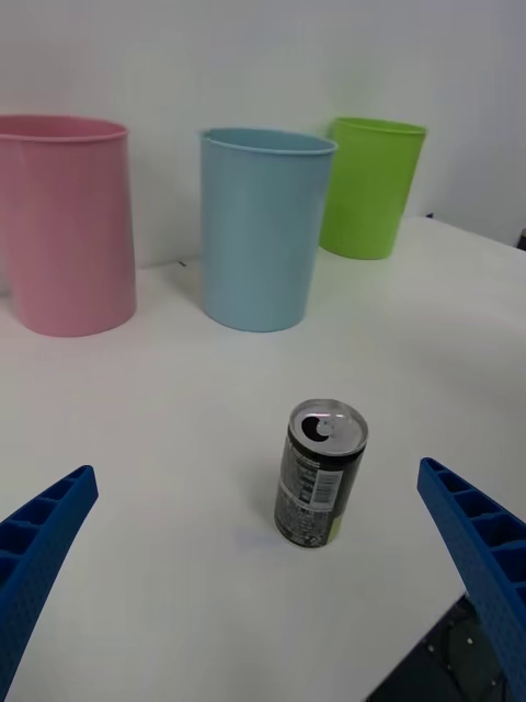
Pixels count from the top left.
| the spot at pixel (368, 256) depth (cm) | 81.3 |
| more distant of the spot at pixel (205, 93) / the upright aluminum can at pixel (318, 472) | spot at pixel (205, 93) |
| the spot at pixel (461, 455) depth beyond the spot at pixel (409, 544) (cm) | 8.0 |
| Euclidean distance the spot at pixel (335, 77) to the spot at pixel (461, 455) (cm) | 66.2 |
